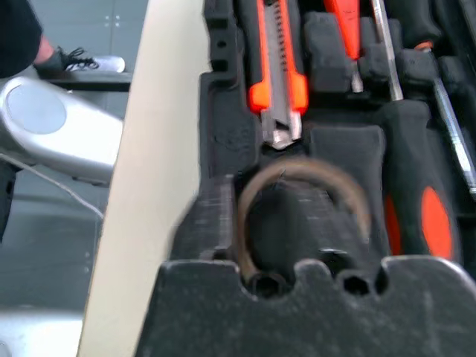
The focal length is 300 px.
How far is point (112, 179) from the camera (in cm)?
14.8
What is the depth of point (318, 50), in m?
0.15
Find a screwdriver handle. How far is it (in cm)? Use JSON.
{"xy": [419, 215], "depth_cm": 11.7}
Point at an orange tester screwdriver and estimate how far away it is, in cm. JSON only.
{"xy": [270, 22], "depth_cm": 16.2}
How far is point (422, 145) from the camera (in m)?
0.13
